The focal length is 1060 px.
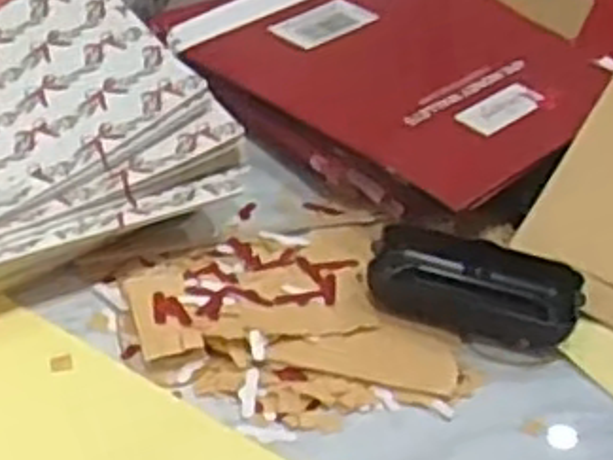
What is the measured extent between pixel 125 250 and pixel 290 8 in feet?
0.80

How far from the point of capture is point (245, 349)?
1.723 ft

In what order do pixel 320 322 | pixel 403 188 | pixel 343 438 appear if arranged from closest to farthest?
pixel 343 438 < pixel 320 322 < pixel 403 188

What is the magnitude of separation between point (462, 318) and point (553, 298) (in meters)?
0.05

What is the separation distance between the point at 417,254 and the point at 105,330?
171 mm

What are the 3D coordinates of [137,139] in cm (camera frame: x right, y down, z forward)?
(-9.0, -4.8, 57.5)

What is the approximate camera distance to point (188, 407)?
0.51 metres

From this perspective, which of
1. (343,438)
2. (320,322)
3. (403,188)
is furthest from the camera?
(403,188)

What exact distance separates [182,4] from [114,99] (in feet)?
0.71

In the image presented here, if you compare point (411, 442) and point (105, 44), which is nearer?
point (411, 442)

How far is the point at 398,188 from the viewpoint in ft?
2.02

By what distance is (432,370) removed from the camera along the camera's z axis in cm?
52.6

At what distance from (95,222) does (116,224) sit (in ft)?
0.04

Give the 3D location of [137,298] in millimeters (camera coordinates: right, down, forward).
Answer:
(-87, 35, 552)

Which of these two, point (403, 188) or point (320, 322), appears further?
point (403, 188)

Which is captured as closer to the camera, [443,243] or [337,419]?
[337,419]

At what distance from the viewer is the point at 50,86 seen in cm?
60.2

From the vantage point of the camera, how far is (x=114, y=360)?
1.721ft

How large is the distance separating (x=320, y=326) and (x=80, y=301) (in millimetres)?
129

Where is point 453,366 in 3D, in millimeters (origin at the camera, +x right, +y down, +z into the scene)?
(74, 69, 531)

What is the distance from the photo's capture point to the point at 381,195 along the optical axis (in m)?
0.62

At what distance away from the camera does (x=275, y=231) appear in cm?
61.9

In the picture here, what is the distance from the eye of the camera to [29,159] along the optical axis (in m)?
0.56
